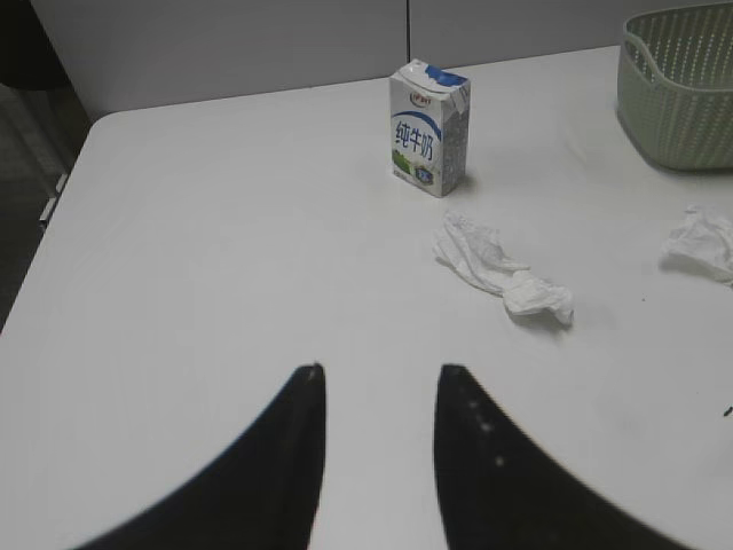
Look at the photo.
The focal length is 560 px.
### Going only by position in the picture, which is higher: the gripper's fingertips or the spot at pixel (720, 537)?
The gripper's fingertips.

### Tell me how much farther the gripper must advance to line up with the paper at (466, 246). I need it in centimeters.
About 36.1 cm.

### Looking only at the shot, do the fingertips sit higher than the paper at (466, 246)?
No.

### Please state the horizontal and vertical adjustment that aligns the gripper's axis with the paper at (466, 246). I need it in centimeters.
8.0 cm right, 8.8 cm down.

